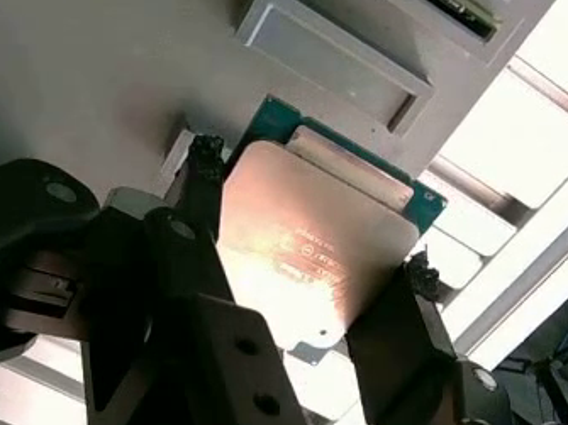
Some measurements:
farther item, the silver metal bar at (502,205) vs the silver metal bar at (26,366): the silver metal bar at (26,366)
